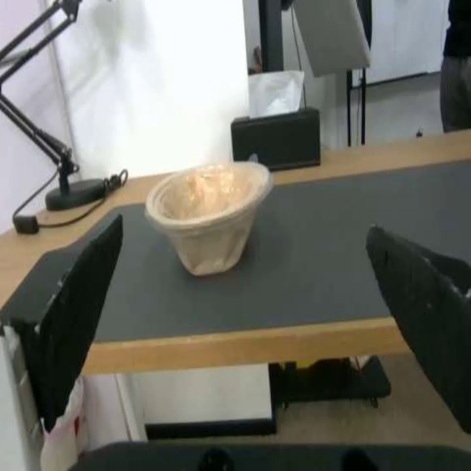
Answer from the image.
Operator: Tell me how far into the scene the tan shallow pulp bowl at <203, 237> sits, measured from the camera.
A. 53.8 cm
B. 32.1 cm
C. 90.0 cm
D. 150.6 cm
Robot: B
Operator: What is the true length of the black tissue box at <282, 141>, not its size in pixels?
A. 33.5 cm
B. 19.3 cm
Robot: B
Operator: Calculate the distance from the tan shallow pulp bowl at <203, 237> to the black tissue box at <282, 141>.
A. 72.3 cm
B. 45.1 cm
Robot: B
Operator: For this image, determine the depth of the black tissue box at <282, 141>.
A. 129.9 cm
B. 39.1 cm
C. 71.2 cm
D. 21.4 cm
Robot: C
